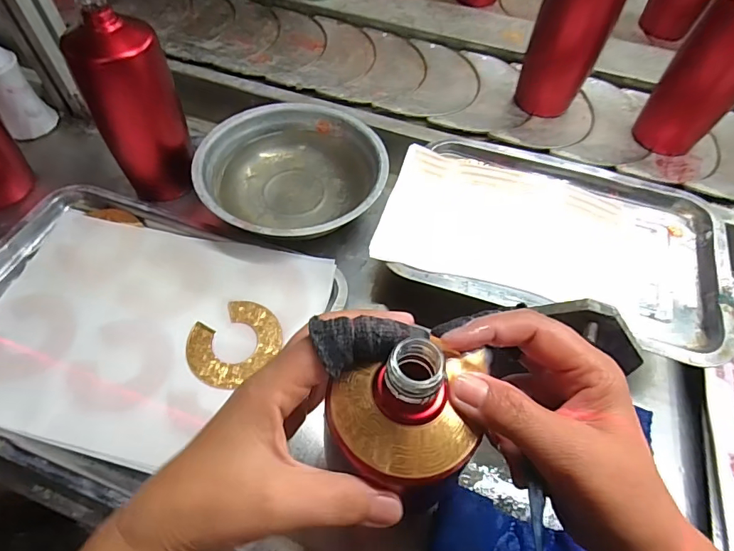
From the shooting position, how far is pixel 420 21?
69.0cm

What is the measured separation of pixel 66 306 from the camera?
42.5 centimetres

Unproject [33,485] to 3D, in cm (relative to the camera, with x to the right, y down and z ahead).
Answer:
(-24.9, 15.6, 33.4)

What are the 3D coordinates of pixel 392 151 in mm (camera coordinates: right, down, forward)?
(29, -138, 502)

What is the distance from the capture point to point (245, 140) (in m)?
0.523

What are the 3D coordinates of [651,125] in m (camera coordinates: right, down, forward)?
(0.352, -0.186, 0.563)

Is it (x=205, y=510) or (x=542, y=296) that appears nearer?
(x=205, y=510)

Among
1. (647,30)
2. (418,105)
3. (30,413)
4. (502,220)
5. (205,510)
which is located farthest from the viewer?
(647,30)

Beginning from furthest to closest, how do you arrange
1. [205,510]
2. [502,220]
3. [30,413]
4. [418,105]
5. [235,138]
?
[418,105] → [235,138] → [502,220] → [30,413] → [205,510]

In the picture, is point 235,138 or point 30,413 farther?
point 235,138

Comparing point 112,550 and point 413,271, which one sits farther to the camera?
point 413,271

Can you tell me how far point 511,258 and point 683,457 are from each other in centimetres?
22.6

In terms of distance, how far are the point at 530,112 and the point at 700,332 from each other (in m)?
0.341

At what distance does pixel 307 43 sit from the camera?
0.672 m

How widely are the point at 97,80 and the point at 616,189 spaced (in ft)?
1.702

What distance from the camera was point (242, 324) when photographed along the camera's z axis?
0.421 metres

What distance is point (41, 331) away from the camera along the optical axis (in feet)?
1.346

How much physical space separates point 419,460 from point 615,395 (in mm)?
96

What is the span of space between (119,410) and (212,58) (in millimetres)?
488

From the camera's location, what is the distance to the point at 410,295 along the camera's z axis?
46.5 centimetres

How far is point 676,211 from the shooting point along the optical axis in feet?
1.543

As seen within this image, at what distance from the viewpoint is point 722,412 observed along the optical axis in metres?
0.384

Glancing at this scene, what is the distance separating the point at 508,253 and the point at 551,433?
0.897 ft
